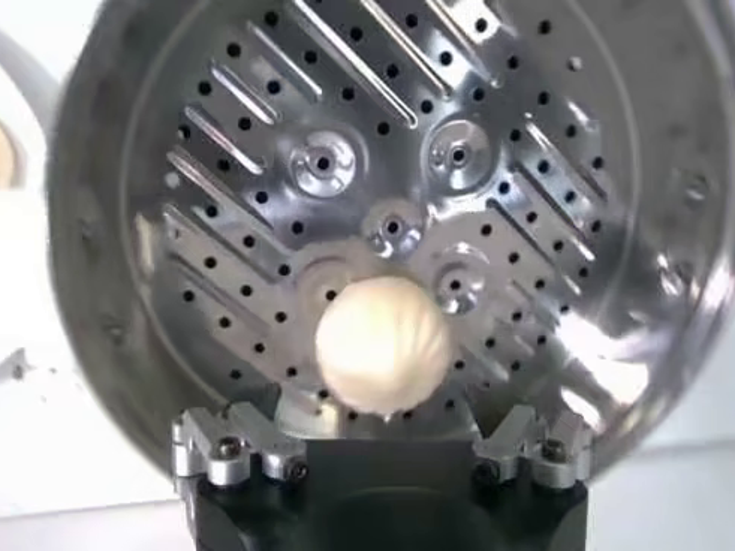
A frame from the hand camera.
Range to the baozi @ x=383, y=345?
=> Roughly 249 mm
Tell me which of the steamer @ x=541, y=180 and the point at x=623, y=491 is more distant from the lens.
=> The point at x=623, y=491
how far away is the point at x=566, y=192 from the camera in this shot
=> Roughly 277 mm
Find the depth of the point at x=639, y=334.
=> Roughly 267 mm
